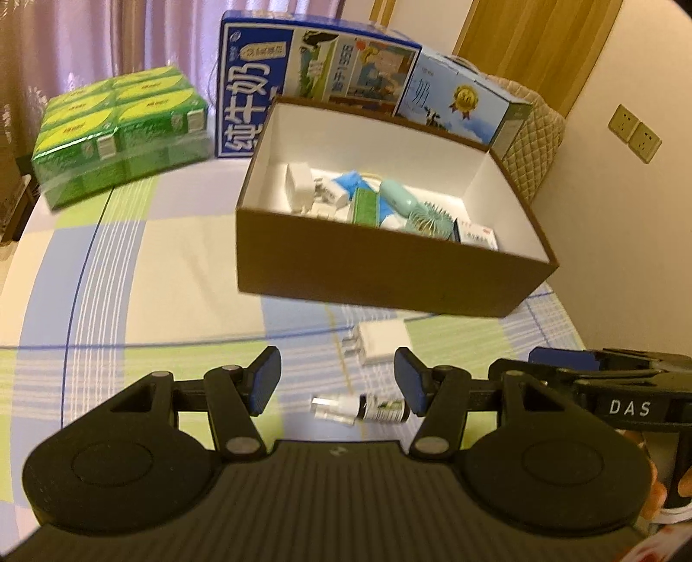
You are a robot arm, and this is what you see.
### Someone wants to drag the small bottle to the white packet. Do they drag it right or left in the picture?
Right.

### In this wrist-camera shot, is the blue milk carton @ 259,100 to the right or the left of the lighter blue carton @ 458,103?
Left.

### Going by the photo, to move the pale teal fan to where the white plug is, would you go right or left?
Left.

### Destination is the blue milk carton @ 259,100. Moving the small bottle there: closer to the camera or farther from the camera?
Farther.

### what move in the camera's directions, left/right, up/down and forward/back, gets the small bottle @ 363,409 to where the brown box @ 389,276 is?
28 millimeters to the right; 116 millimeters up; 47 millimeters forward.

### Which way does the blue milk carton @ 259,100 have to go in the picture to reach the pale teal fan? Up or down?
Down.

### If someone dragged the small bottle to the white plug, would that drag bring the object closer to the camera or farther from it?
Farther.

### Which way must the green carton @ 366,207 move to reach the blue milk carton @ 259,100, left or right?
Left.

